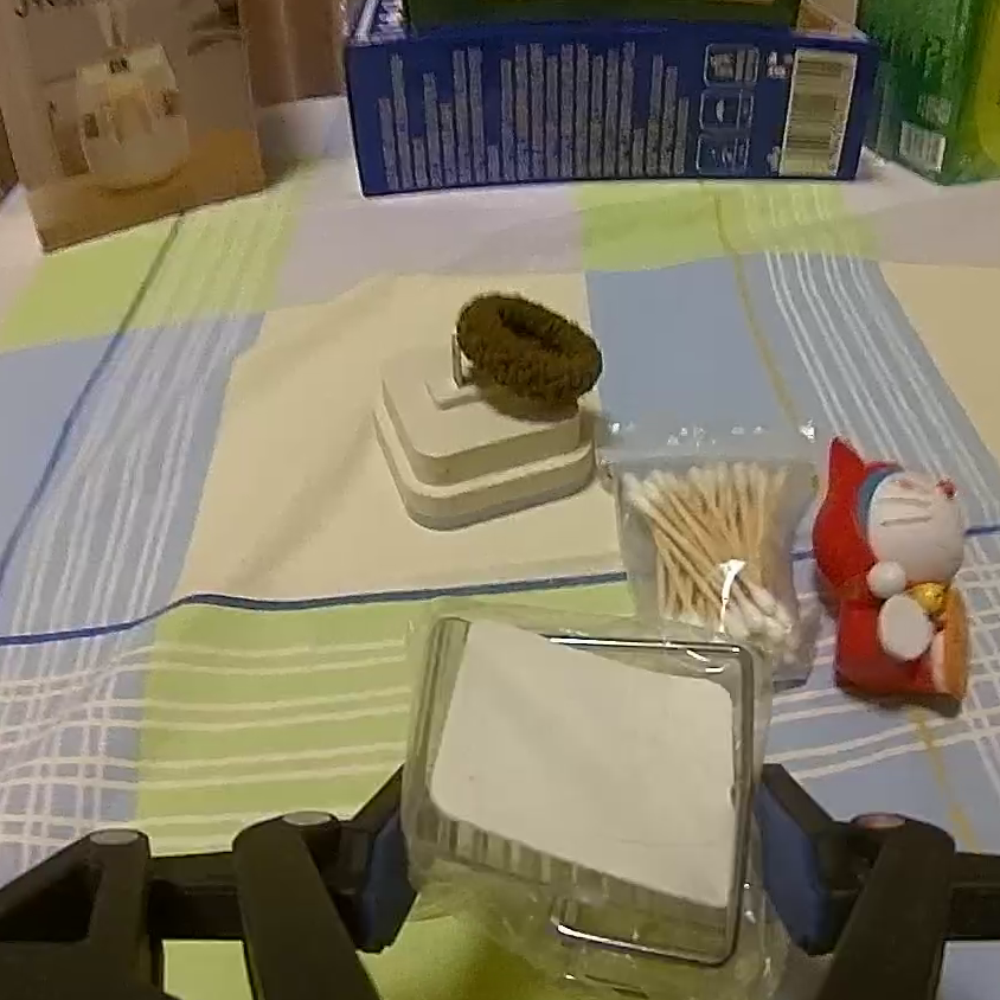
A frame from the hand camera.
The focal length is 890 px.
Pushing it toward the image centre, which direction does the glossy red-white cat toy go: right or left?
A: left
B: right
A
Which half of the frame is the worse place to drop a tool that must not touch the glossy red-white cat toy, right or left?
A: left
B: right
B
